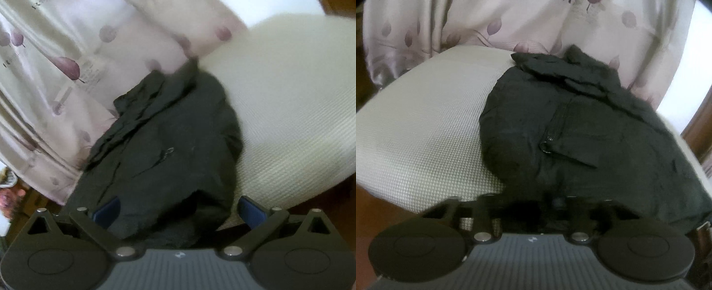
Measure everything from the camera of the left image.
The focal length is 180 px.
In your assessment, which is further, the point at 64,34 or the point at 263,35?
the point at 64,34

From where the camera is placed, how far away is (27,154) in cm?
95.2

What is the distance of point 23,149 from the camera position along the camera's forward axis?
90.9 cm

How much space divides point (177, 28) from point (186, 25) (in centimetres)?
3.1

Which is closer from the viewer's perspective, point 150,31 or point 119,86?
point 150,31

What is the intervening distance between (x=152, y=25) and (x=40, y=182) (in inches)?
48.26

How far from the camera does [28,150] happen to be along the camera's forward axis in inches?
36.36

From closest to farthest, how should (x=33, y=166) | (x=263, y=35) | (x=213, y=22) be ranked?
1. (x=263, y=35)
2. (x=213, y=22)
3. (x=33, y=166)

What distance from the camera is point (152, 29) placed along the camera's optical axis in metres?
0.575

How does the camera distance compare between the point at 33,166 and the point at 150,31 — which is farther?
the point at 33,166

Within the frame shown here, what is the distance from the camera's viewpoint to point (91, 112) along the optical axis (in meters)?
0.799

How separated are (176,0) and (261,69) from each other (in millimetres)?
432

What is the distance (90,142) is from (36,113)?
35.6 centimetres

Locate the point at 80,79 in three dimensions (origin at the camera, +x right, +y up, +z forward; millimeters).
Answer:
(-397, 272, 638)

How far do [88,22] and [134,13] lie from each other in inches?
7.60

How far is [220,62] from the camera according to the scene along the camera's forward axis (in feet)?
1.500

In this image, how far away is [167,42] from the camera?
0.608 metres

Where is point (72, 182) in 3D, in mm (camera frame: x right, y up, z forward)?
(-762, -255, 1143)

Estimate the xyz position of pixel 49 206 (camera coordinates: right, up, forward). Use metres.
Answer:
(-0.941, -0.431, 1.033)

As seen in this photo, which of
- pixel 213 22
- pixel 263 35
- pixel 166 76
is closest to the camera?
pixel 263 35

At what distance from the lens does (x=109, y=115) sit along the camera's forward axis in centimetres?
80.3

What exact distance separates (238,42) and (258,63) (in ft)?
0.816

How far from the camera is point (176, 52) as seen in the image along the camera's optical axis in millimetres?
634
